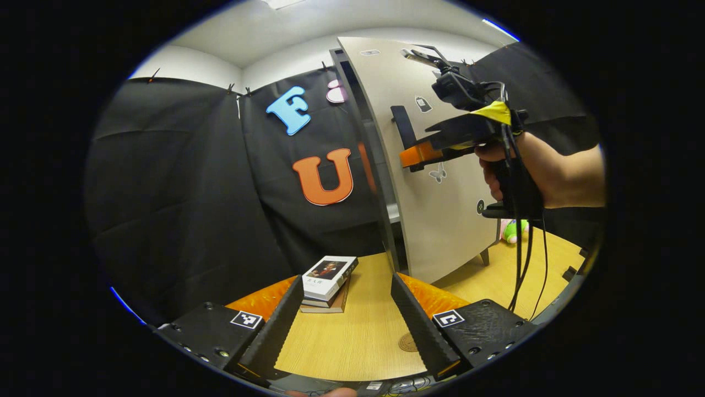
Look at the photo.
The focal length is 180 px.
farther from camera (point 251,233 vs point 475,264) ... point 251,233
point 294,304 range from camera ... 11 cm
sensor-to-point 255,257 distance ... 76 cm
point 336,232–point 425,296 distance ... 84 cm
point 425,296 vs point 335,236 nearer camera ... point 425,296
